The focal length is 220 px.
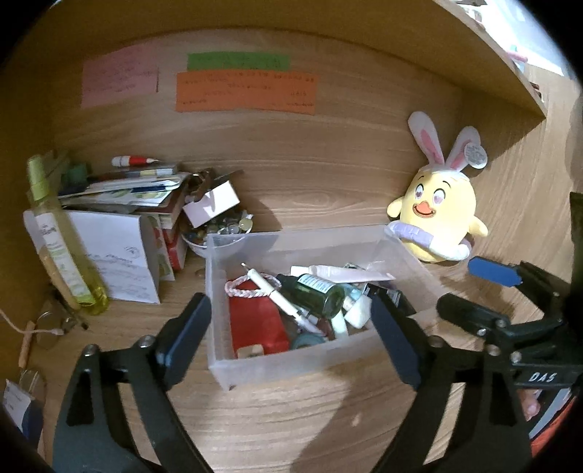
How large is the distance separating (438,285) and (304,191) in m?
0.258

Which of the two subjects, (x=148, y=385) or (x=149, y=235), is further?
(x=149, y=235)

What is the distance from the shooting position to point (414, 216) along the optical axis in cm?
34.7

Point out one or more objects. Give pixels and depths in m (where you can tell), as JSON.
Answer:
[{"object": "white carton", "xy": [117, 251], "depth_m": 0.195}, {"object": "dark green bottle", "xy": [319, 295], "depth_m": 0.231}, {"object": "clear plastic bin", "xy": [292, 360]}, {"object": "red box", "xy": [255, 324], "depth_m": 0.220}, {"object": "yellow bunny-eared chick plush", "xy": [439, 222], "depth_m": 0.306}, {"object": "yellow-green bottle", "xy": [62, 247]}]

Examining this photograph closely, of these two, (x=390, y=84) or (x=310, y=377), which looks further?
(x=390, y=84)

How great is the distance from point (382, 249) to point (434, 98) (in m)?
0.320

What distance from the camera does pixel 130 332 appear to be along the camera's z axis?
0.203 meters

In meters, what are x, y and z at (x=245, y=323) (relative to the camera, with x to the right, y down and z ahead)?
(-0.049, 0.094, 0.223)

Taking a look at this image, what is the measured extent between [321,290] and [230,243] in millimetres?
121

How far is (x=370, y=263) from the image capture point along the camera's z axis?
0.355 metres

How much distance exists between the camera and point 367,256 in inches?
13.59

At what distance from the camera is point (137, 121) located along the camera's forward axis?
0.242m

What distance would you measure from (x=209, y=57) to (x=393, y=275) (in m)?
0.412

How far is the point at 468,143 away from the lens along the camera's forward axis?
0.293 m

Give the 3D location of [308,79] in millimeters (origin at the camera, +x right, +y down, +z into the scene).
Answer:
(25, -229, 270)

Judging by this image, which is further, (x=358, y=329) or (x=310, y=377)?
(x=358, y=329)

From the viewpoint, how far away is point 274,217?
1.295 ft

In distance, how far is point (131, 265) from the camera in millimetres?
209
